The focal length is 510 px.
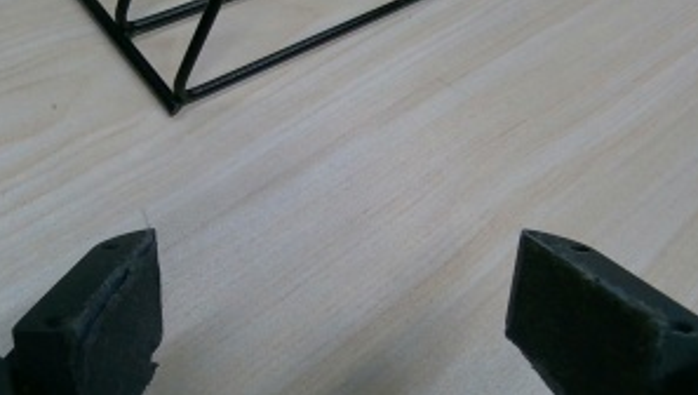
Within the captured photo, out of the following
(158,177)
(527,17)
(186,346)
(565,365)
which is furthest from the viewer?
(527,17)

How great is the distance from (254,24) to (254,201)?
71 mm

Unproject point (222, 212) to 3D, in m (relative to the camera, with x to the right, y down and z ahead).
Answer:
(-0.035, 0.004, 0.138)

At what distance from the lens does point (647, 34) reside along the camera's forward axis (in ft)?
0.75

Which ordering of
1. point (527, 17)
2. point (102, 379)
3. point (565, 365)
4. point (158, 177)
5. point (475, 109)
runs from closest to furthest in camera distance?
point (102, 379)
point (565, 365)
point (158, 177)
point (475, 109)
point (527, 17)

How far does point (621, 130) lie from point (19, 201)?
0.20 m

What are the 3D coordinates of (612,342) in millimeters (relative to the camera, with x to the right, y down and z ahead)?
(36, 20, 73)

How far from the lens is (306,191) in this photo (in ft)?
0.48

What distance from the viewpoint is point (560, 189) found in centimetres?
17.2

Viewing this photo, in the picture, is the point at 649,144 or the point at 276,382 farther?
the point at 649,144

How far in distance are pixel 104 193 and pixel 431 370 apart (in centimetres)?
9.7

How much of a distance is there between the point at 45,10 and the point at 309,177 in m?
0.10

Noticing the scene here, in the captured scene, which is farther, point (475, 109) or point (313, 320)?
point (475, 109)

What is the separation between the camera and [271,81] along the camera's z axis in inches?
6.55

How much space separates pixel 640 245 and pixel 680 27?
122 millimetres

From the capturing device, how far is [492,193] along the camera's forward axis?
0.539 ft

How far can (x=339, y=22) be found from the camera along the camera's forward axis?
189 mm

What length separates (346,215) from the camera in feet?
0.48

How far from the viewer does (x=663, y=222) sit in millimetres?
175

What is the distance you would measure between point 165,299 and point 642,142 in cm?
17.0

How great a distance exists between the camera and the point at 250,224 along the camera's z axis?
138mm

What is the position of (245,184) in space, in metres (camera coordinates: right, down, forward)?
(-0.030, -0.004, 0.144)

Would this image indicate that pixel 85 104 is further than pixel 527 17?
No
